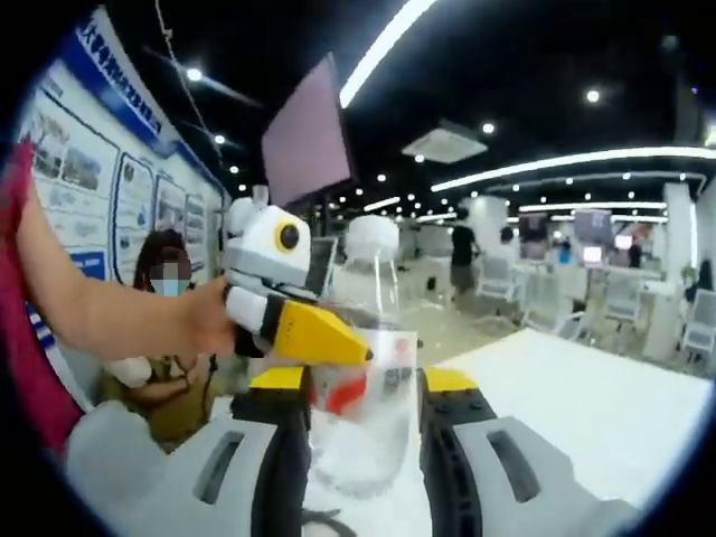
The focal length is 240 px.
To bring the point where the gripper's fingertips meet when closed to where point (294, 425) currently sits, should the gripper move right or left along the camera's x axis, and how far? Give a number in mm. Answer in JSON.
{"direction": "left", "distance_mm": 34}

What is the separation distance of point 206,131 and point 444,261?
489.6 cm

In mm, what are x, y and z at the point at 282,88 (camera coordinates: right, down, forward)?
(-916, -1999, 2049)

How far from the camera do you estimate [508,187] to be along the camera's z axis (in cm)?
436.5

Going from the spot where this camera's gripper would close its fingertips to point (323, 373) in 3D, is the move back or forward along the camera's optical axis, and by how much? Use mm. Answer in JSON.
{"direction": "back", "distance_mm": 23}

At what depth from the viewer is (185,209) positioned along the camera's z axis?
2579 millimetres

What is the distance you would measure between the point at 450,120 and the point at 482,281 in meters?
2.223

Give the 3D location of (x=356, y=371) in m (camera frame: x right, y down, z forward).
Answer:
(-0.003, 0.048, 0.099)

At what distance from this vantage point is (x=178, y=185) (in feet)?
7.436

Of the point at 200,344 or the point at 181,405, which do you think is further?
the point at 181,405

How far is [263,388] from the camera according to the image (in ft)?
0.261

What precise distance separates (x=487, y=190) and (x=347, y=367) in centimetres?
555.7

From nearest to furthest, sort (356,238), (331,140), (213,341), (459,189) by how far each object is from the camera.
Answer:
(356,238) < (213,341) < (331,140) < (459,189)

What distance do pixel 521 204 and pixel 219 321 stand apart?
5777 mm

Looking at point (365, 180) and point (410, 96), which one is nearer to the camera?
point (410, 96)

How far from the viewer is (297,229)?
202 mm

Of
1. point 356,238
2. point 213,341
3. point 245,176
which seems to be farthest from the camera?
point 245,176

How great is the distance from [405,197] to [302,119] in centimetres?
487.0

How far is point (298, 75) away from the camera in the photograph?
6.111 ft

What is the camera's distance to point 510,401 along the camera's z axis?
42.8 cm

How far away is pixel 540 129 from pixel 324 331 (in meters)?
3.893

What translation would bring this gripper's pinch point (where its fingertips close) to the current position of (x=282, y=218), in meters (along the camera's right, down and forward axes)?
(-0.080, -0.095, 0.066)

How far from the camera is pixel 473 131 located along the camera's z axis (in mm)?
2666

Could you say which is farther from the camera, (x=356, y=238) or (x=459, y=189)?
(x=459, y=189)

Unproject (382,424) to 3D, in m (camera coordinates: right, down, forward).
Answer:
(0.009, 0.079, 0.097)

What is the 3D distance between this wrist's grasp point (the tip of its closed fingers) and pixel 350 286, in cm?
4.7

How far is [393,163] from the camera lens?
4.479 m
